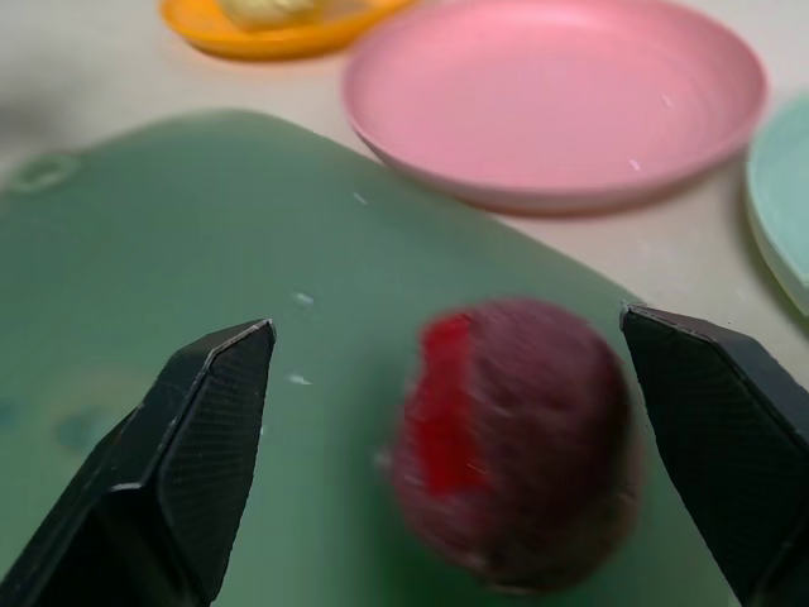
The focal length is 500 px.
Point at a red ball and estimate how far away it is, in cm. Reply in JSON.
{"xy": [515, 454], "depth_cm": 8.7}
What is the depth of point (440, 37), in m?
0.30
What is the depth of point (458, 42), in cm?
29.6
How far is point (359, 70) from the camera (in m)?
0.27
